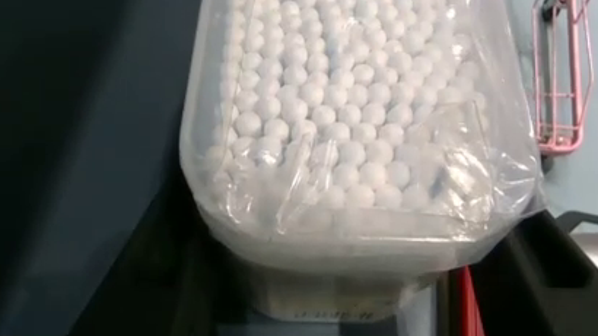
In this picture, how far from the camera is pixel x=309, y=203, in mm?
about 88 mm
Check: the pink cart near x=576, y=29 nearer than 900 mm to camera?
no
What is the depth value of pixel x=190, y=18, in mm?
about 209 mm
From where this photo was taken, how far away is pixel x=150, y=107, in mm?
about 188 mm
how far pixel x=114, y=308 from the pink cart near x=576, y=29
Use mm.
about 1532 mm
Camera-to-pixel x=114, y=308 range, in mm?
about 87 mm
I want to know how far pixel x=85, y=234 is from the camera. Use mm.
about 162 mm
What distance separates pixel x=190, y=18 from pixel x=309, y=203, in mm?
about 149 mm
